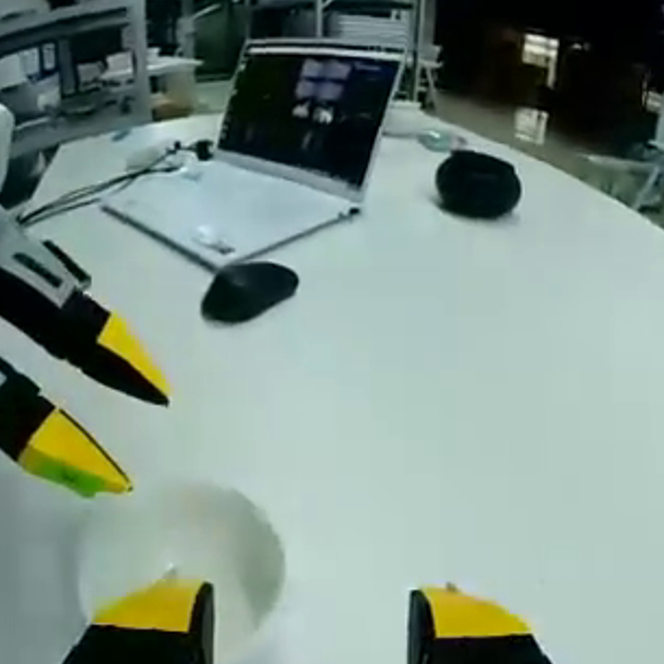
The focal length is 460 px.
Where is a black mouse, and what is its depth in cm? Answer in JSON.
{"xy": [251, 292], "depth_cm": 42.6}
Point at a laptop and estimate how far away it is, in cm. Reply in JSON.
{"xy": [277, 142], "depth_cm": 67.5}
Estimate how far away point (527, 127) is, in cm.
405.6
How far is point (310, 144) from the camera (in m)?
0.637
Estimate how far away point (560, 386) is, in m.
0.373
